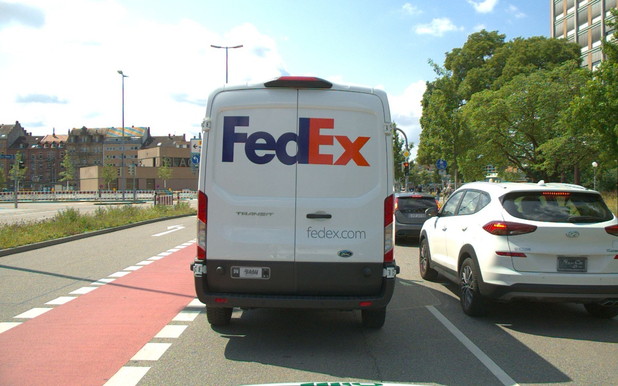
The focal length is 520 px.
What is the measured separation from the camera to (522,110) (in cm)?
3182

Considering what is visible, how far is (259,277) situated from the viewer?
492 cm

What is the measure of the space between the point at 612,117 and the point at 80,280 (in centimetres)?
1753

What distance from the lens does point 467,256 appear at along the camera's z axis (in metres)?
6.87

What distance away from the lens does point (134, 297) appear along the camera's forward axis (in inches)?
288

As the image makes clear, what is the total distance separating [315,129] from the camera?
197 inches

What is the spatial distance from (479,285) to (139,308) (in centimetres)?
430

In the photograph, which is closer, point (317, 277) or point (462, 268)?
point (317, 277)

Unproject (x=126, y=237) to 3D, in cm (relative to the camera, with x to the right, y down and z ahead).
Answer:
(-562, 136, 1558)

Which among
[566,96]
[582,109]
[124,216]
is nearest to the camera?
[582,109]

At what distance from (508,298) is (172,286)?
4942 millimetres

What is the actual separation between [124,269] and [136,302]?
3.04 metres

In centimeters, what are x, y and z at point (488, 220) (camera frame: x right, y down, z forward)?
(211, 35, 631)

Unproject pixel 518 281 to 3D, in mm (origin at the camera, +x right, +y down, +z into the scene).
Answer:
(2300, 981, 5848)

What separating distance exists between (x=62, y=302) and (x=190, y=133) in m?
28.0

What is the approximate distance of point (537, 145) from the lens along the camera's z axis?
32.4 m

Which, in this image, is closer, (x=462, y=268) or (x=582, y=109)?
(x=462, y=268)

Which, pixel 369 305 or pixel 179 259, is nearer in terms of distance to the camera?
pixel 369 305

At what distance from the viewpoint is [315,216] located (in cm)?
491

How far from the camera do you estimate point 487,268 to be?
6120 millimetres

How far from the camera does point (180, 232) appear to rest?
58.3 ft

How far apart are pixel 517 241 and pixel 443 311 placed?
1450mm

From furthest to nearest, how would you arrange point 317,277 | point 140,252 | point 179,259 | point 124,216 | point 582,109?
point 124,216 > point 582,109 > point 140,252 > point 179,259 > point 317,277
